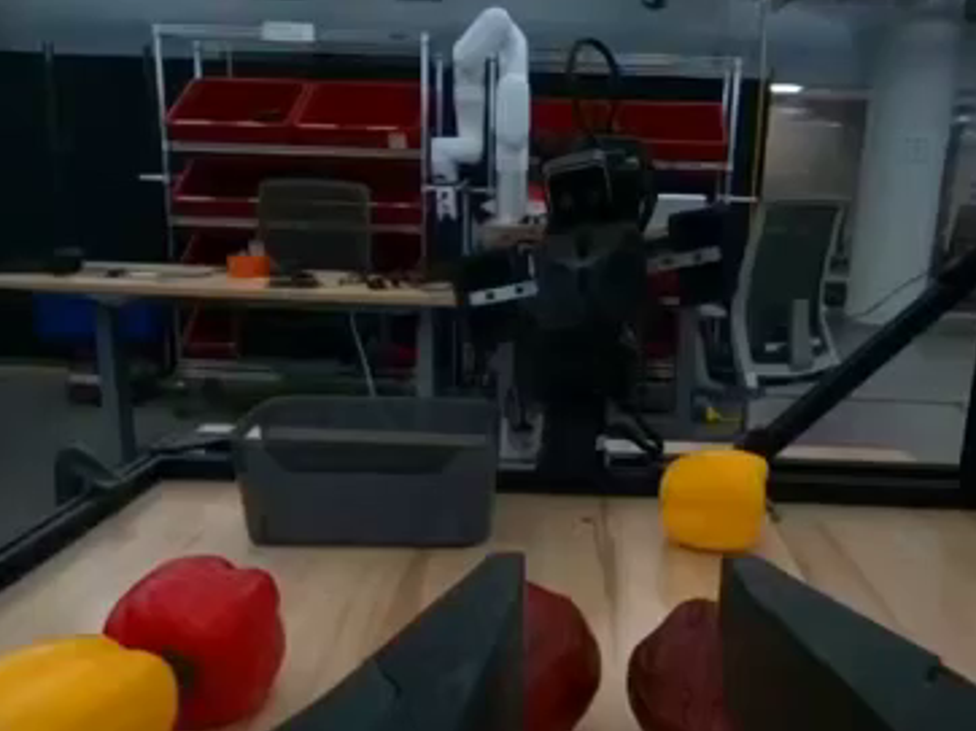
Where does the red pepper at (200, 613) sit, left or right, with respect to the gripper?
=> Left.
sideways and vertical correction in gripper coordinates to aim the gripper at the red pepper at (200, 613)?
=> Left: 0.179 meters, down: 0.159 meters.
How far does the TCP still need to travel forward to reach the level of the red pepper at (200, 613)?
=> 0.263 meters.
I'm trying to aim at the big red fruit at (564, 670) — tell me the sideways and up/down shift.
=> Left: 0.007 meters, down: 0.166 meters.
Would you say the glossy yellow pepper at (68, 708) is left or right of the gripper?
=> Left.
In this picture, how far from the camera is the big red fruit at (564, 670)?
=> 0.381 meters.
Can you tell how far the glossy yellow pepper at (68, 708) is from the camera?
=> 0.329 meters.
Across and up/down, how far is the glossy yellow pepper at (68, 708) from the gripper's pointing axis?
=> Left: 0.196 meters, down: 0.150 meters.
